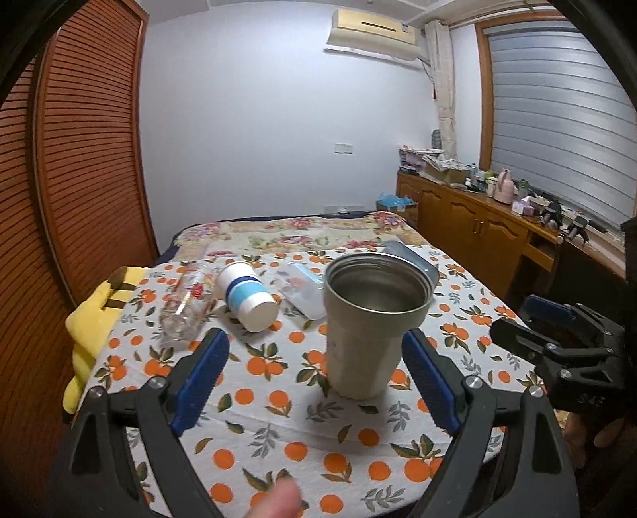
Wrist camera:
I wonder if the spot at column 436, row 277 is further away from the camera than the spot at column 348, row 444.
Yes.

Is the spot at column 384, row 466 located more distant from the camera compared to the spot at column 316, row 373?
No.

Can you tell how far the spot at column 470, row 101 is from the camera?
Roughly 58.5in.

